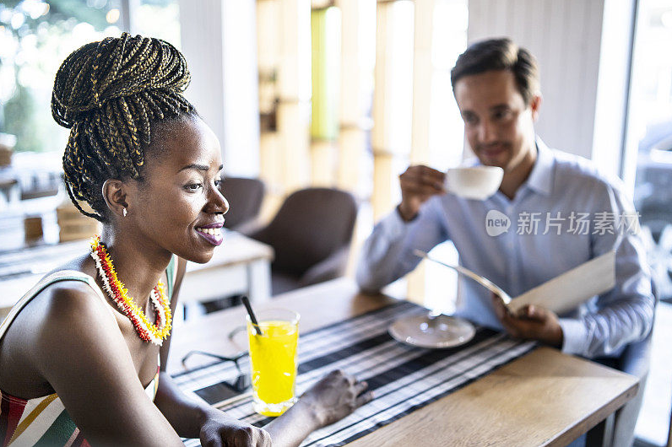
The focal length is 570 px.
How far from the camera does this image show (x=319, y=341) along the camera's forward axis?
3.87ft

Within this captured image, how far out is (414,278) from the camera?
9.27ft

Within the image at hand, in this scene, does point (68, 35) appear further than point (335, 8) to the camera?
No

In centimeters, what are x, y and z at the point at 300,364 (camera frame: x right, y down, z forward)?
(-7, 27, 108)

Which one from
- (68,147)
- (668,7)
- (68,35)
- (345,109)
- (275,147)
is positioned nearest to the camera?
(68,147)

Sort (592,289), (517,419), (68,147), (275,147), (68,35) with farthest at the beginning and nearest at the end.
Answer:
(275,147) > (68,35) > (592,289) > (517,419) > (68,147)

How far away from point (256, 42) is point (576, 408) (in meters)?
3.41

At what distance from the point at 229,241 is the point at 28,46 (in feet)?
7.06

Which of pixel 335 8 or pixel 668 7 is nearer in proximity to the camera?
pixel 668 7

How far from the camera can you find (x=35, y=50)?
3286 mm

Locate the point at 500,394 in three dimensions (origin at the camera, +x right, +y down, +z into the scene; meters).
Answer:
(0.28, 0.29, 0.97)

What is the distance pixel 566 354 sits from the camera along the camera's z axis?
112 centimetres

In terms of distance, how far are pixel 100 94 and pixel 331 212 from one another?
5.99ft

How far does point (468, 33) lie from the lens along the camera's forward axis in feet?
6.78

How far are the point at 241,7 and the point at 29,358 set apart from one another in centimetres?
351

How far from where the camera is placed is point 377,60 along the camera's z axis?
9.51 feet

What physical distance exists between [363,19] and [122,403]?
2.78m

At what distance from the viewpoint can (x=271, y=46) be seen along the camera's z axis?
3807mm

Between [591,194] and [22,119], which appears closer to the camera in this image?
[591,194]

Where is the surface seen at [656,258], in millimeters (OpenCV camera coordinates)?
(975, 107, 1737)

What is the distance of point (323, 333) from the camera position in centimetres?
122

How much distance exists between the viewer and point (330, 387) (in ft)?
3.04

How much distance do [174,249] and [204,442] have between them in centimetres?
27
